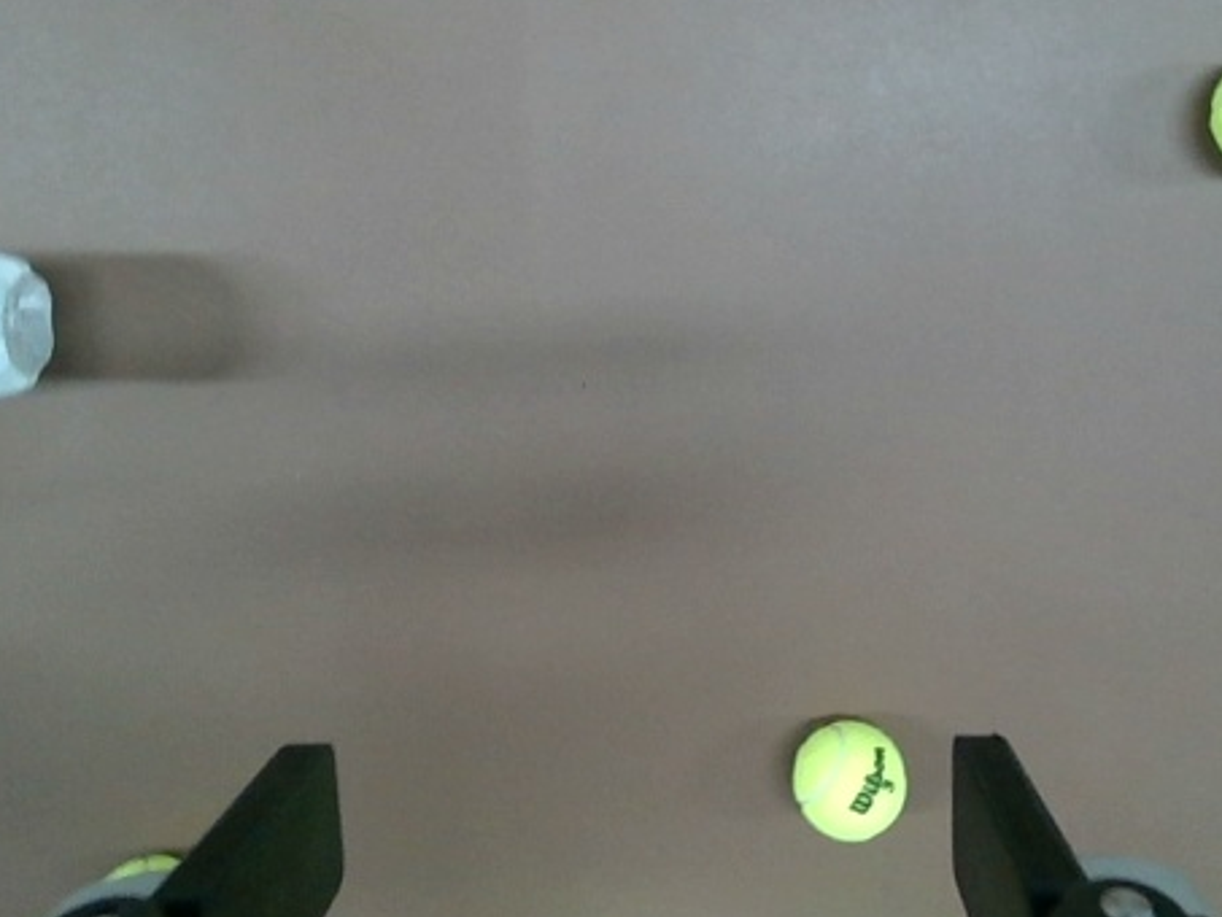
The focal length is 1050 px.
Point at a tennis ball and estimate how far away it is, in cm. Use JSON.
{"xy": [851, 775], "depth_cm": 61.6}
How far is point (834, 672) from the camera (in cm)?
66.4
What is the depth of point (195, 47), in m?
0.604
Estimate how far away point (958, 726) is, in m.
0.669
